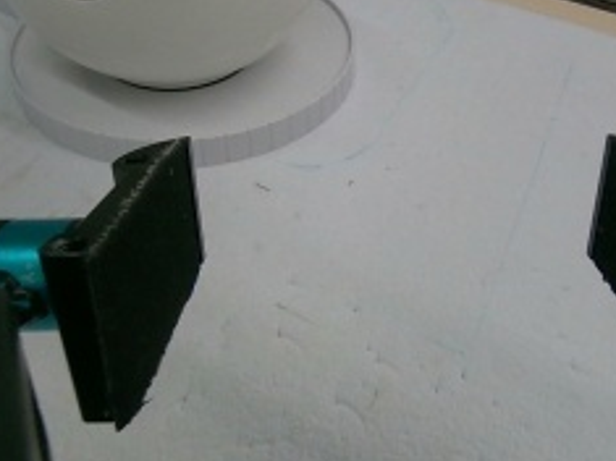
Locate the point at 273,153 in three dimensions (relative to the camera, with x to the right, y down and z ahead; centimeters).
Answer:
(-1.5, -3.4, 25.1)

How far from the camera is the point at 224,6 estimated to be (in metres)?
0.208

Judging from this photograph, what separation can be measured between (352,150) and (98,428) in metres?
0.147

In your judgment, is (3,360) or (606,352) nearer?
(3,360)

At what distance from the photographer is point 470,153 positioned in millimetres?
253

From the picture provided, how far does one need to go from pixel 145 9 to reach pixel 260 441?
0.487ft

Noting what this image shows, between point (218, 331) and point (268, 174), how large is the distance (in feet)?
0.252

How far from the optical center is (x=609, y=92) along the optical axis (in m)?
0.286

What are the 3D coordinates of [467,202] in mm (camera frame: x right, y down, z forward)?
(67, -12, 232)

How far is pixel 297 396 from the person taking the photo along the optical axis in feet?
0.580

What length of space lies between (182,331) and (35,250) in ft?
0.368

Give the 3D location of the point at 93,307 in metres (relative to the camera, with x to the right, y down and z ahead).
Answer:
(-0.027, 0.010, 0.075)

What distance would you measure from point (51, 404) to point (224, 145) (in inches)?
4.57

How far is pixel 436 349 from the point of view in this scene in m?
0.188

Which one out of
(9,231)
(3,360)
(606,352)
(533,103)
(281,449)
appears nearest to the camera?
(3,360)

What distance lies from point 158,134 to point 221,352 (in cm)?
9.9

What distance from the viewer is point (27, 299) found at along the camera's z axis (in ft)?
0.267

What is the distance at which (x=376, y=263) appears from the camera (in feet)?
0.693

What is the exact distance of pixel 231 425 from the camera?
6.75 inches

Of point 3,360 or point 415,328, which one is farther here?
point 415,328

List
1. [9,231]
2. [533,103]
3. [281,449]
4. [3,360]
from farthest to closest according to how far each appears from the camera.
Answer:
[533,103] > [281,449] > [9,231] > [3,360]

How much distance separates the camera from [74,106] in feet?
0.819

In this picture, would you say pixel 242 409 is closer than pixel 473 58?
Yes
